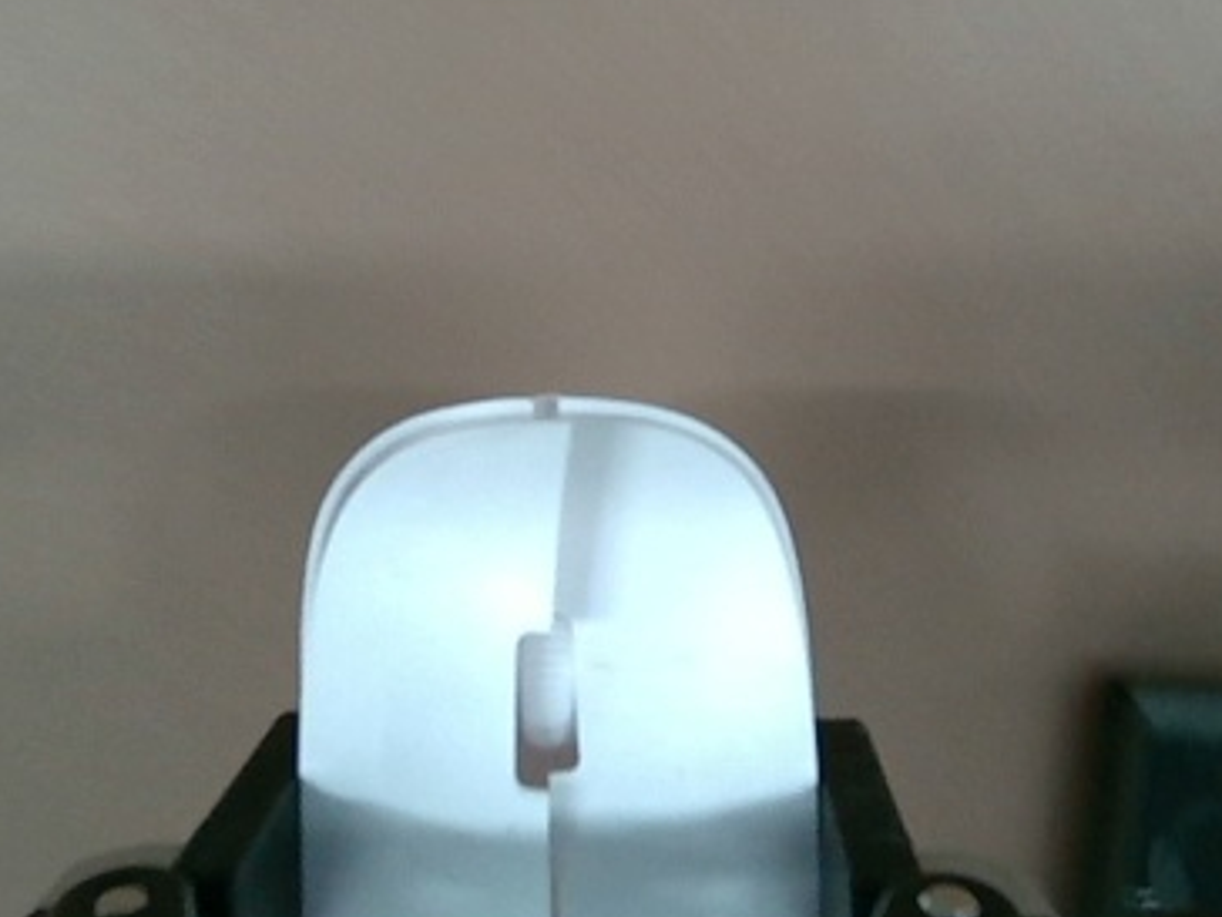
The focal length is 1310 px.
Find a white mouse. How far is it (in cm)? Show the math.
Position in the image: (555, 690)
Edge pixels: (300, 762), (814, 762)
Apparent span = 814 - 300 = 514 px
Actual span ≈ 5.3 cm
Depth = focal length · actual span / apparent span = 1310 · 5.3 / 514 = 13.5 cm
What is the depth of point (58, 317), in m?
0.206
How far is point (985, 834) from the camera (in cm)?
21.6
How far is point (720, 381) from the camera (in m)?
0.208
